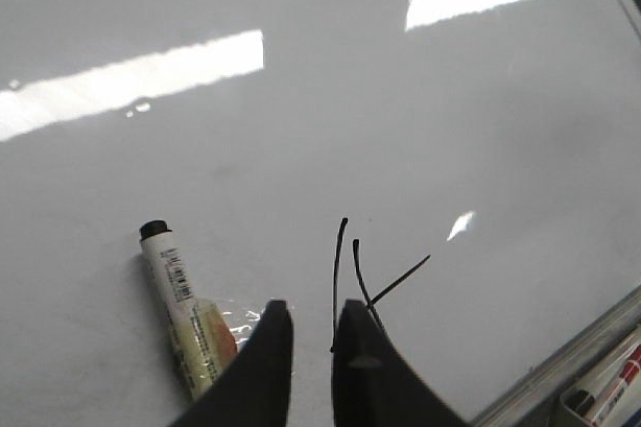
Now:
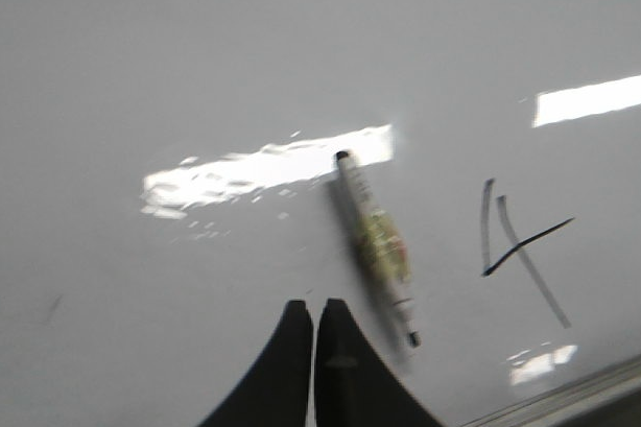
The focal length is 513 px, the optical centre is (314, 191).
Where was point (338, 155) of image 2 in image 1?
[146, 230]
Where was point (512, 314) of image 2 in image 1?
hidden
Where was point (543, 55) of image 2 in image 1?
[403, 41]
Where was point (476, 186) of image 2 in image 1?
[325, 232]
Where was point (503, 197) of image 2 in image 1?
[356, 241]
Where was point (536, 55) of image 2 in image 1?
[395, 41]
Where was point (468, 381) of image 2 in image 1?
out of view
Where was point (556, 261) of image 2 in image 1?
[410, 314]
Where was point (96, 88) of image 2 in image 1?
out of view
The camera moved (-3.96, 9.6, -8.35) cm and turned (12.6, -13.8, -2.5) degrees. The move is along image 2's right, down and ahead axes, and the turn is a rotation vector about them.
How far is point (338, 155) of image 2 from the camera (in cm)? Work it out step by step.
Match in image 1: (146, 230)
Lens distortion: small
Corrected for the turn = (146, 230) rotated by (-12.6, 13.8, 2.5) degrees = (268, 338)
Shift in y = 338 - 155 = 183 px
Pixels from centre = 338 - 191 = 147 px
Depth = (focal length * move down - pixels from centre * move ahead) / shift = (513 * 9.6 - 147 * (-8.35)) / 183 = (4924.8 - (-1227.45)) / 183 = 6152.25 / 183 = 33.6 cm
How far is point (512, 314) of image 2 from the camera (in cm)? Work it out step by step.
Match in image 1: hidden, so can't triangulate
Estimated depth ~ 32.4 cm
